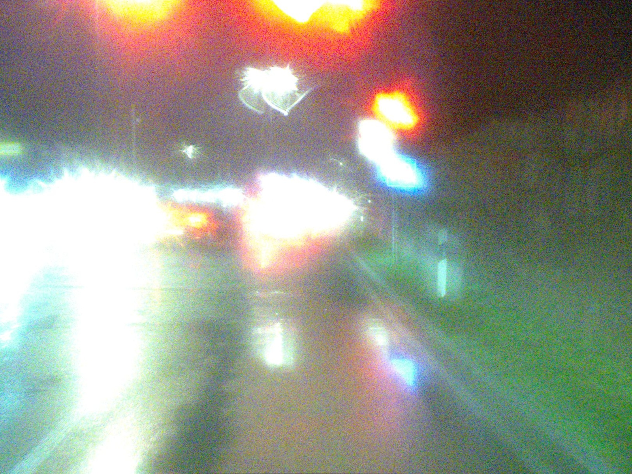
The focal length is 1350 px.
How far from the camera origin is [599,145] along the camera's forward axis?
1330 cm

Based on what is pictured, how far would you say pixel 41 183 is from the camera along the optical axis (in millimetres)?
37999

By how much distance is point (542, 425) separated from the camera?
9.56 m

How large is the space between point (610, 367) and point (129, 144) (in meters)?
28.7

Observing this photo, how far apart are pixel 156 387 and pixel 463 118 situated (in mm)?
18491

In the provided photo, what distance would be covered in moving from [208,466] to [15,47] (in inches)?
1242

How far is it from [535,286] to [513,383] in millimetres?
5102

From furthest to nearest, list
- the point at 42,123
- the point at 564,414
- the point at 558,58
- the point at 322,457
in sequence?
the point at 42,123
the point at 558,58
the point at 564,414
the point at 322,457

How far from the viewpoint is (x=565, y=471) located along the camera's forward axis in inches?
314

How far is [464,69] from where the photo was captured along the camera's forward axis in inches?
1116

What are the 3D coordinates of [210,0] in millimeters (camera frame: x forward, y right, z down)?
(28461, -2216, -4953)

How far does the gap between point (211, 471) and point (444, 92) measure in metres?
21.6

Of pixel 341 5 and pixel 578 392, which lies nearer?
pixel 578 392

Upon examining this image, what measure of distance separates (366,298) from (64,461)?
2098 centimetres

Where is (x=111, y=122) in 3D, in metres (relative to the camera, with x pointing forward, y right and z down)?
(38.35, -5.79, -3.23)

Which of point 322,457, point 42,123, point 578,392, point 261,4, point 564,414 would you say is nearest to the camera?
point 322,457

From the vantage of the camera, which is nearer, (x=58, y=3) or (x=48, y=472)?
(x=48, y=472)

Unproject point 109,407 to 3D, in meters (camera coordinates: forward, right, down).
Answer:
(9.90, -1.51, 1.24)

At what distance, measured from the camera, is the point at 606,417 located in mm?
8922

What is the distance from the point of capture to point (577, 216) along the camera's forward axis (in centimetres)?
1411

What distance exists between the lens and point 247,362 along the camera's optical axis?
1290cm

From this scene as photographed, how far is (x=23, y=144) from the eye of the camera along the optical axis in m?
37.9

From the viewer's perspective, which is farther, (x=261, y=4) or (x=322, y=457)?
(x=261, y=4)
